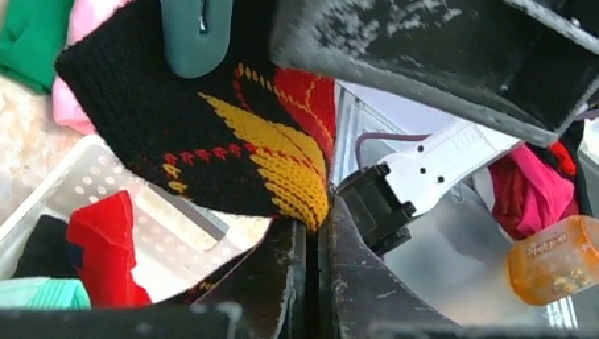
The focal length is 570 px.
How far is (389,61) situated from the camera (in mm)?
96

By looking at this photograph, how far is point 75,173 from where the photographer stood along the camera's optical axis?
1.586ft

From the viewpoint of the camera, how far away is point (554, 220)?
36.71 inches

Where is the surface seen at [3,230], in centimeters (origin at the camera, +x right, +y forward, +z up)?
(-19.9, 39.0, -4.0)

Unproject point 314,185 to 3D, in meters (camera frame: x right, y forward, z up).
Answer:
(0.003, 0.126, -0.003)

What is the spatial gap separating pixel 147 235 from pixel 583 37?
462 millimetres

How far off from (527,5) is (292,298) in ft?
0.228

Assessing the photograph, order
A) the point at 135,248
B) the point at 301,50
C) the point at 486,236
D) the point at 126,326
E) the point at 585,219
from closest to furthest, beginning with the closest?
1. the point at 126,326
2. the point at 301,50
3. the point at 135,248
4. the point at 585,219
5. the point at 486,236

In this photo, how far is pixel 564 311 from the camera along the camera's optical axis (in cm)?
95.4

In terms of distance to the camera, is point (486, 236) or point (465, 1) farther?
point (486, 236)

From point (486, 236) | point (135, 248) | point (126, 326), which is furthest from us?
point (486, 236)

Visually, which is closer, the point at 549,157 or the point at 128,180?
the point at 128,180

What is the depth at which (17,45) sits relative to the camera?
541 mm

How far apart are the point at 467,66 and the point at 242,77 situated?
0.046 meters

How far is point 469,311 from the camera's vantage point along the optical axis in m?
0.804

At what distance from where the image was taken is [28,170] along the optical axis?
0.513 metres

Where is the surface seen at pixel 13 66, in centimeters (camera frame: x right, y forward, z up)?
(-26.9, 53.7, 9.8)

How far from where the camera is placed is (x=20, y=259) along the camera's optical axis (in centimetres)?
44.8

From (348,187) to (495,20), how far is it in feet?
1.581

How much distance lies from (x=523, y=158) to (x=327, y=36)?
927 millimetres

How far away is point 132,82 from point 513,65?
8.1 centimetres

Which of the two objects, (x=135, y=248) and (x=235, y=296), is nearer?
(x=235, y=296)

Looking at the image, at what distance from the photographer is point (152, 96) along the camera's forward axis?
110mm
